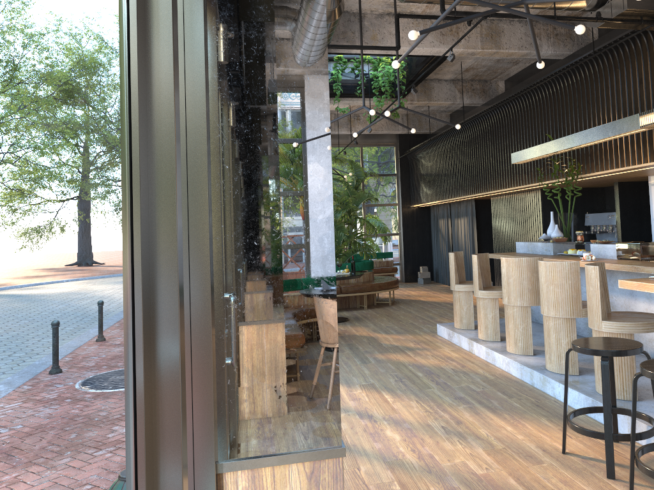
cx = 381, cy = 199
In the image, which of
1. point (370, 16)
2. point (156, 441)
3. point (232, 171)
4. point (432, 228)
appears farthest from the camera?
point (432, 228)

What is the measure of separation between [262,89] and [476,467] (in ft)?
8.90

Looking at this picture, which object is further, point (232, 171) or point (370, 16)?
point (370, 16)

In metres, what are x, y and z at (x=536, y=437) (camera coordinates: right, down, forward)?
(1.06, 1.62, 3.85)

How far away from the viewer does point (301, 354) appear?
178 cm

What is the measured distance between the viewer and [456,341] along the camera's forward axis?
22.8 feet

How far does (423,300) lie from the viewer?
449 inches

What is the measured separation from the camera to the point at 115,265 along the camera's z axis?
0.77 m

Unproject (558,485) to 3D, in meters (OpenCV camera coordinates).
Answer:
(0.98, 1.58, 3.13)

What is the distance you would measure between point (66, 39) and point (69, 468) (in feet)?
1.43

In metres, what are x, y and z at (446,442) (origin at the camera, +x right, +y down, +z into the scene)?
(0.45, 1.64, 3.83)

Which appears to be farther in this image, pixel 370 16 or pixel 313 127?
pixel 370 16

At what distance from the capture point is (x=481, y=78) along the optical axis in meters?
11.5

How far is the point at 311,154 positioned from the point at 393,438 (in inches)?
110

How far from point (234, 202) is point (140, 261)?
884 mm

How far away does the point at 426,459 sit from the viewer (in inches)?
140

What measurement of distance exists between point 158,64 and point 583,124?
7.08m

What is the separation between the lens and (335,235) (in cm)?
1112

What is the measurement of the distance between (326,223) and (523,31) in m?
7.35

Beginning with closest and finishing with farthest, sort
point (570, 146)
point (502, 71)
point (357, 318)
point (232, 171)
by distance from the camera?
point (232, 171) → point (570, 146) → point (357, 318) → point (502, 71)

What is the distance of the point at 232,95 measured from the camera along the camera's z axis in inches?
70.0

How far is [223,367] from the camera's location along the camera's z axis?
1.72 m
